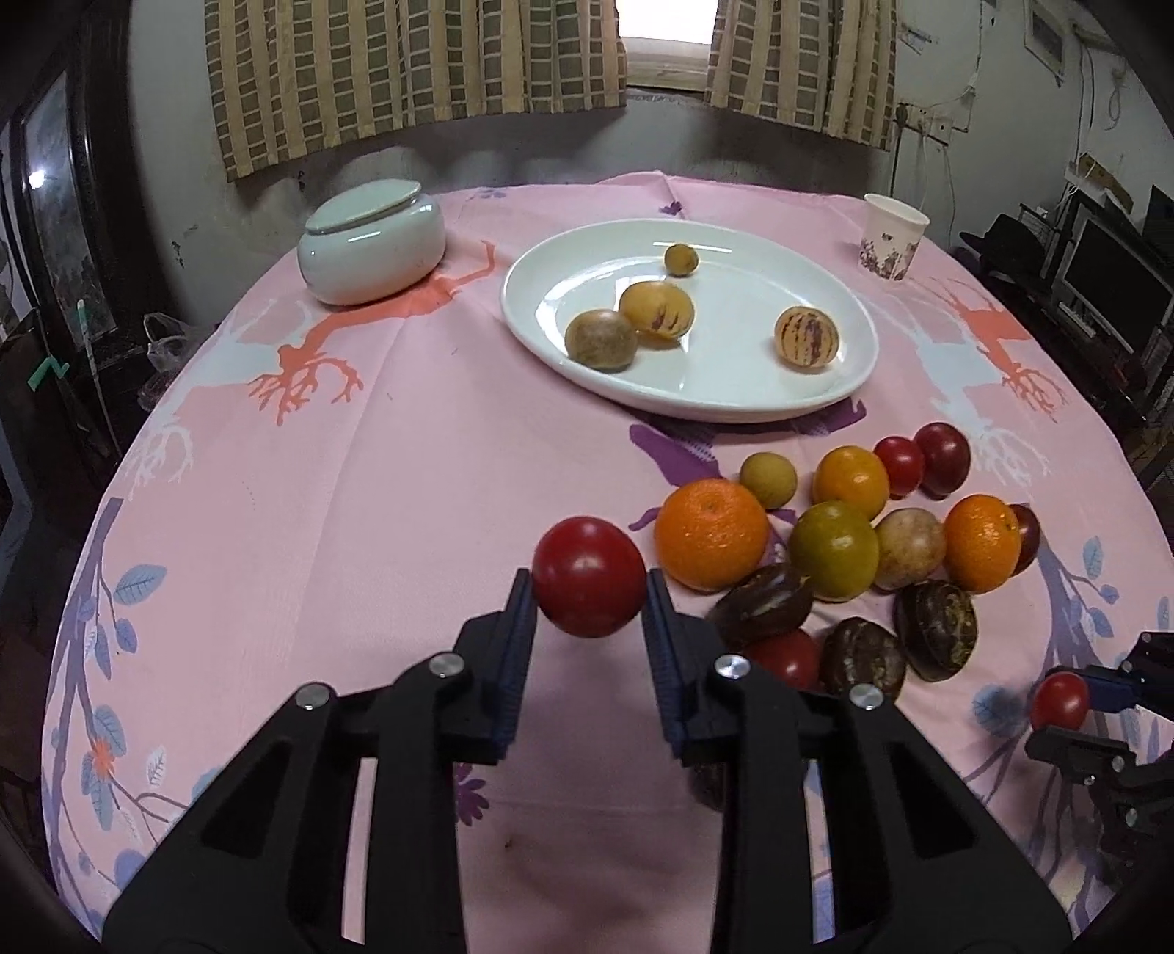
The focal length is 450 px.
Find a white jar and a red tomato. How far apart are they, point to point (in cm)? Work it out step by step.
White jar: at (373, 240), depth ≈ 29.6 cm
Red tomato: at (588, 571), depth ≈ 10.5 cm
Difference across the image ≈ 26.5 cm
Depth difference = 29.6 - 10.5 = 19.1 cm
Straight-line distance = sqrt(difference across the image^2 + depth difference^2) = sqrt(26.5^2 + 19.1^2) = 32.7 cm
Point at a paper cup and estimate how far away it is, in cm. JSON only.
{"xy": [894, 227], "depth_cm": 31.0}
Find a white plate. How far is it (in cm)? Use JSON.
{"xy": [727, 376], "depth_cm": 25.7}
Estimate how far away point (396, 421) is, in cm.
23.7
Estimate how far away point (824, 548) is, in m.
0.154
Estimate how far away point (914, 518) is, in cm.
15.6
